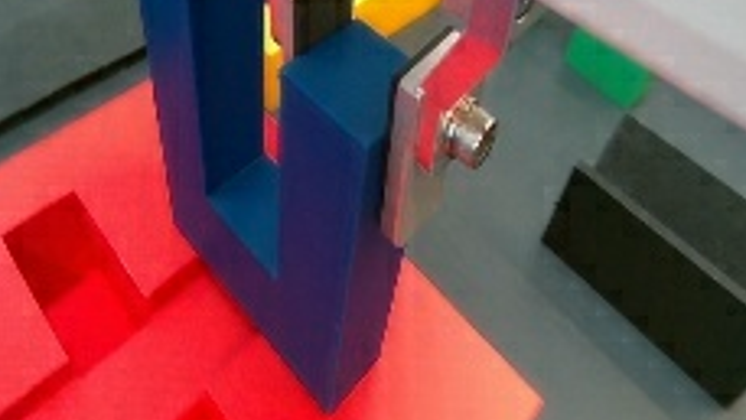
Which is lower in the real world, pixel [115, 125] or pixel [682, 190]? Pixel [682, 190]
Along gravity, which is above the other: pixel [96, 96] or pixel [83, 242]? Pixel [83, 242]
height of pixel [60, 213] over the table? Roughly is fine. 0.05 m
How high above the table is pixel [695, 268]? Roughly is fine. 0.05 m
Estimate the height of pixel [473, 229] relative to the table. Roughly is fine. 0.00 m
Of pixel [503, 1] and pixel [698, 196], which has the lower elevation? Pixel [698, 196]
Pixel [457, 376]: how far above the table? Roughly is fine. 0.05 m
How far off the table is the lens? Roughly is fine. 0.23 m
